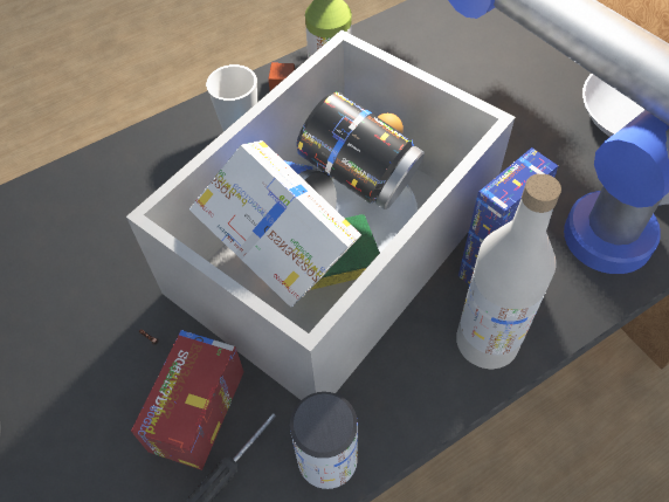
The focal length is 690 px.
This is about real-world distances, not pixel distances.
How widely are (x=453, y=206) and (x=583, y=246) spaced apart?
20.0cm

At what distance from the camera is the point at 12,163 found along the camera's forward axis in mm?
1836

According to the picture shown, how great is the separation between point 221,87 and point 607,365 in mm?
1017

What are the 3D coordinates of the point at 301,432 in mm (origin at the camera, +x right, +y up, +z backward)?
(-32, -174, -667)

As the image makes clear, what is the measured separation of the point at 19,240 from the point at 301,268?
0.458 m

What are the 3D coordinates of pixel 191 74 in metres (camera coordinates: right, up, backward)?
(-0.415, 0.512, -2.004)

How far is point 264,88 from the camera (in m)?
1.094

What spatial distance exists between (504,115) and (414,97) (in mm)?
125

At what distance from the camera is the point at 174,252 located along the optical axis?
28.59 inches

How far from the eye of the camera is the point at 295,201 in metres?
0.705

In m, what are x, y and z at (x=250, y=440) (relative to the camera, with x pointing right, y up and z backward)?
(-0.093, -0.211, -0.774)

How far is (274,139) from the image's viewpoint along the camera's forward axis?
892 millimetres

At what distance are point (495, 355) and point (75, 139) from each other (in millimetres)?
1460

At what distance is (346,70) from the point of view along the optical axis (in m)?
0.940

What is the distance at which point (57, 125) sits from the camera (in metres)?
1.906

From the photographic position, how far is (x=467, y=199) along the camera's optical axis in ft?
2.752

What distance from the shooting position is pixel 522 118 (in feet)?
3.428

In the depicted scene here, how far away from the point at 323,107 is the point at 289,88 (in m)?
0.108
